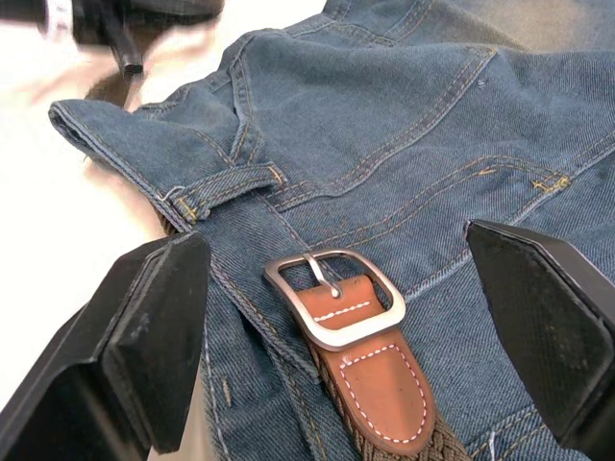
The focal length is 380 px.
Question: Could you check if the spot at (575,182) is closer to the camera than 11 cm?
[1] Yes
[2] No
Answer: 2

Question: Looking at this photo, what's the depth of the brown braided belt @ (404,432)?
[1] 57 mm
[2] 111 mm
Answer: 2

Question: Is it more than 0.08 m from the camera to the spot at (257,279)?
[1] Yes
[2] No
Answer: 1

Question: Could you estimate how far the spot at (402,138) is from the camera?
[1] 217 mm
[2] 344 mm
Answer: 1

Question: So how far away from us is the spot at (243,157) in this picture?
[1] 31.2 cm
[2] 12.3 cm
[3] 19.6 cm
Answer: 3

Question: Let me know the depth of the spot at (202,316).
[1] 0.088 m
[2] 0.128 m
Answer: 1

